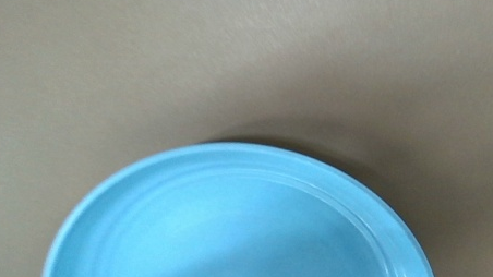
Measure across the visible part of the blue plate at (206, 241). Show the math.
Physical size ~ 18.2 cm
Opposite edges: (43, 275), (429, 272)
Size in the image = sqrt((429 - 43)**2 + (275 - 272)**2) = 386 px
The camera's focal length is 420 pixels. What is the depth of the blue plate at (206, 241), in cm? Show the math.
Distance from the camera = focal length * physical size / size in the image = 420 * 18.2 / 386 = 19.8 cm
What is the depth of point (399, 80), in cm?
19.3
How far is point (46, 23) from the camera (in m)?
0.19
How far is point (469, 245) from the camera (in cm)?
21.9
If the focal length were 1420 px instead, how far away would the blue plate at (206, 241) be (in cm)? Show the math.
Distance from the camera = focal length * physical size / size in the image = 1420 * 18.2 / 386 = 67.0 cm
